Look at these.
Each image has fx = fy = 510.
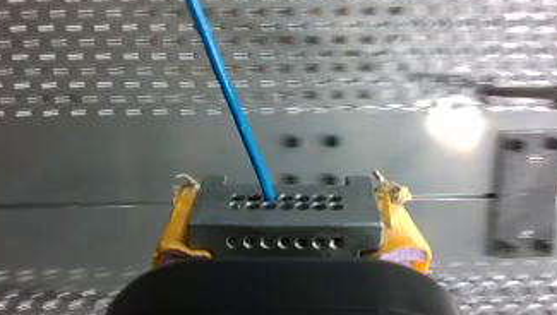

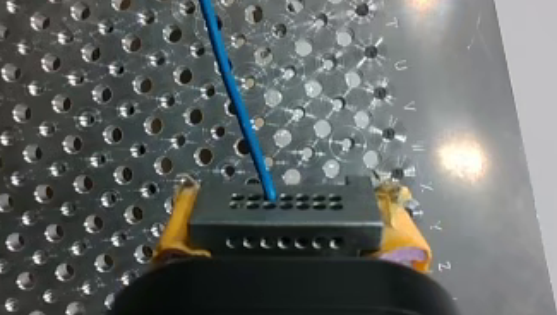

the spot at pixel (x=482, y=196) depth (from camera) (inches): 10.4
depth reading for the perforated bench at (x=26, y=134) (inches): 10.2
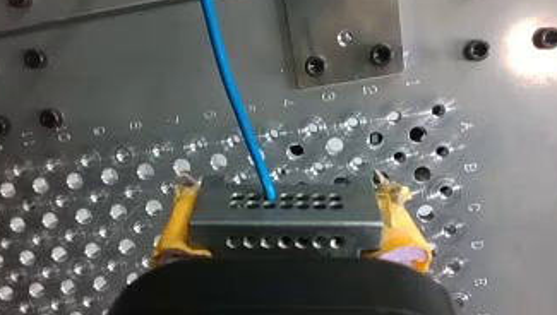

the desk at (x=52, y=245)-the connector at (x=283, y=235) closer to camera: connector
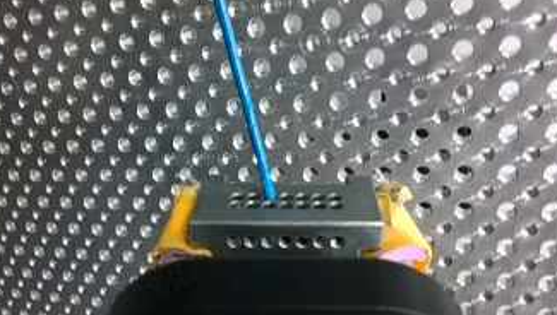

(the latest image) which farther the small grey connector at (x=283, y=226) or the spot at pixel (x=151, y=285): small grey connector at (x=283, y=226)
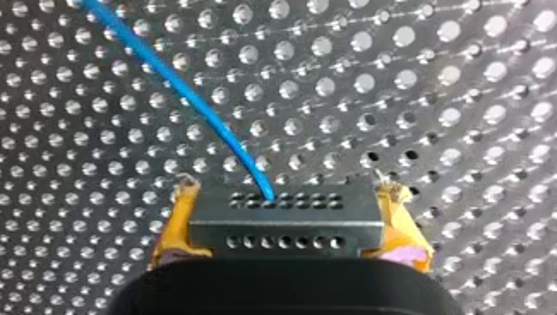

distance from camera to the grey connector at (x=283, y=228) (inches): 4.3
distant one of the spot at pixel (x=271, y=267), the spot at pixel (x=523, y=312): spot at pixel (x=523, y=312)
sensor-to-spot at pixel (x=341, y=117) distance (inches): 10.7
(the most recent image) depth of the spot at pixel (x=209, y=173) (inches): 12.3
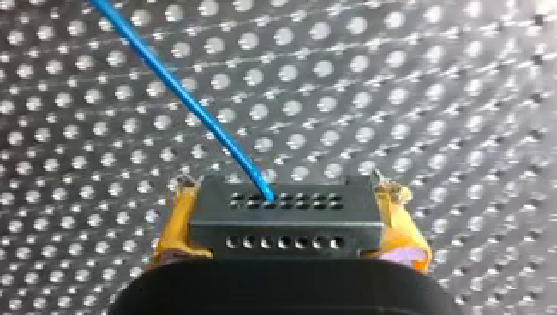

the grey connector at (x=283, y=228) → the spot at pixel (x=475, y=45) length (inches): 9.1
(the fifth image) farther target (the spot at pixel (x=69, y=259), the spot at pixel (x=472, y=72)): spot at pixel (x=69, y=259)
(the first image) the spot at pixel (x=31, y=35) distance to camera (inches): 16.0
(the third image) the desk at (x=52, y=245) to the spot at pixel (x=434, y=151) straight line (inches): 8.4
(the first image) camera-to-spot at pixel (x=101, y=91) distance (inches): 16.3
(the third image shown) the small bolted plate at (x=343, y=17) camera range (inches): 9.8
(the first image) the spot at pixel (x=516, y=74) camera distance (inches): 16.1
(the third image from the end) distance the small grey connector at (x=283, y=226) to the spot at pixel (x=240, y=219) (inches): 0.4
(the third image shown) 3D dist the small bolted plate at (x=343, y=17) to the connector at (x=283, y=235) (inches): 6.4
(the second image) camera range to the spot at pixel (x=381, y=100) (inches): 10.3
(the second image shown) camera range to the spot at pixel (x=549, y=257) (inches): 10.4
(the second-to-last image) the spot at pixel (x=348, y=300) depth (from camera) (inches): 3.1
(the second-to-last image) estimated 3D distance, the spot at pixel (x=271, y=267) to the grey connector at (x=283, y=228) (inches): 0.9
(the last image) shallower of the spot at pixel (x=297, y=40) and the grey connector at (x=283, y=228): grey connector at (x=283, y=228)
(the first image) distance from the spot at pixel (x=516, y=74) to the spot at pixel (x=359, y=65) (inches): 4.9
